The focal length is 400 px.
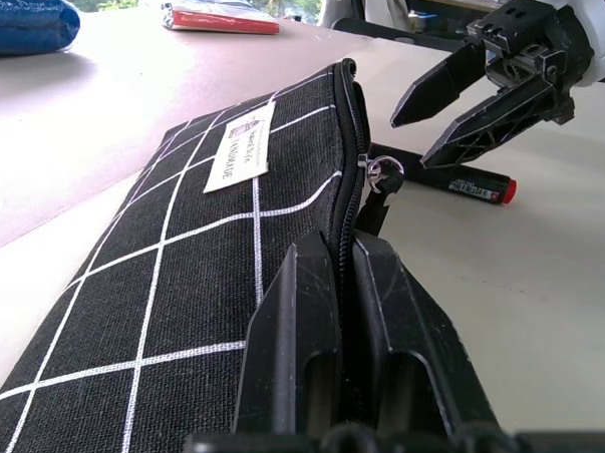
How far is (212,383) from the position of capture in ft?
0.312

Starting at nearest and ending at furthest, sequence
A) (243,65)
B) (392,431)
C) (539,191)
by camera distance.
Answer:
1. (392,431)
2. (539,191)
3. (243,65)

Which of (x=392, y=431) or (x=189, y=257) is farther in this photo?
(x=189, y=257)

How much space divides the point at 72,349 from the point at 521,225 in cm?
23.9

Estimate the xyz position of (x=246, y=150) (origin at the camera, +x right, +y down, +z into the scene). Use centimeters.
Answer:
(-2.3, -3.1, 16.3)

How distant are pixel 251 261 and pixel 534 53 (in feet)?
0.633

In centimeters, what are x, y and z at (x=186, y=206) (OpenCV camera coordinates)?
(-4.5, -0.8, 15.2)

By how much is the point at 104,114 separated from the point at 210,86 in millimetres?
110

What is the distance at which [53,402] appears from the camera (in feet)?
0.351

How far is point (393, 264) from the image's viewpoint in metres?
0.077

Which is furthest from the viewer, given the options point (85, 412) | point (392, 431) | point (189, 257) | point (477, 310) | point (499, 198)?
point (499, 198)

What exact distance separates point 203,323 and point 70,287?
7.9 cm

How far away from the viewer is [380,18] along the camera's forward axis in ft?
3.858

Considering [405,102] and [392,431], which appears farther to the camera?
[405,102]

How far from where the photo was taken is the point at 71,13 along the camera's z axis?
16.01 inches

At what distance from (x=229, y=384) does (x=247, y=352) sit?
0.035 metres

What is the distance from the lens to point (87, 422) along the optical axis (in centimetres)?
9.8

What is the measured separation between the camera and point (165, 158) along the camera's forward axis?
8.20 inches

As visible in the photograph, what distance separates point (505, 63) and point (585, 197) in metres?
0.123

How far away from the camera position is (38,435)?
101 millimetres

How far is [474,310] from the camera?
0.179m

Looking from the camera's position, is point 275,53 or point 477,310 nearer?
point 477,310

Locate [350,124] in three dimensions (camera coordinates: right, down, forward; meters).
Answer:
(0.017, -0.035, 0.135)
